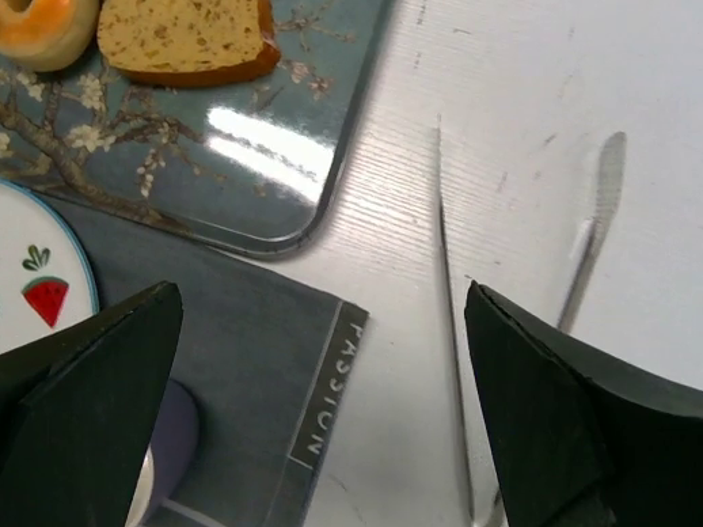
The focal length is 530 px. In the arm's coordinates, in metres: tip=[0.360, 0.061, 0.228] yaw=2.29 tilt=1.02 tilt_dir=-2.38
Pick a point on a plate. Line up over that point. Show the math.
Plate: at (2, 279)
Going straight down, the gripper lands at: (354, 302)
Offset right in the picture ≈ -0.245 m
Offset up in the picture ≈ 0.013 m
Picture right, in the arm's axes = (cos(yaw), sin(yaw)) = (cos(2.29), sin(2.29)) = (-0.659, 0.752)
Picture up, in the arm's axes = (-sin(yaw), cos(yaw)) = (-0.752, -0.659)
Move = offset right × picture right + offset up × picture up = -0.245 × (-0.659, 0.752) + 0.013 × (-0.752, -0.659) = (0.152, -0.193) m
Goal = tip + move = (0.360, 0.061) + (0.152, -0.193) = (0.512, -0.132) m
Distance to move = √(0.152² + (-0.193)²) = 0.246 m
Lined up before the move (within 0.02 m)? 0.246 ≥ 0.02, so no
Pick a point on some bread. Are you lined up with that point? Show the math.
Bread: at (183, 25)
Going straight down, the gripper lands at: (354, 302)
Offset right in the picture ≈ -0.114 m
Offset up in the picture ≈ 0.181 m
Picture right, in the arm's axes = (cos(yaw), sin(yaw)) = (cos(2.29), sin(2.29)) = (-0.659, 0.752)
Picture up, in the arm's axes = (-sin(yaw), cos(yaw)) = (-0.752, -0.659)
Move = offset right × picture right + offset up × picture up = -0.114 × (-0.659, 0.752) + 0.181 × (-0.752, -0.659) = (-0.061, -0.205) m
Goal = tip + move = (0.360, 0.061) + (-0.061, -0.205) = (0.299, -0.144) m
Distance to move = √((-0.061)² + (-0.205)²) = 0.214 m
Lined up (within 0.02 m)? 0.214 ≥ 0.02, so no
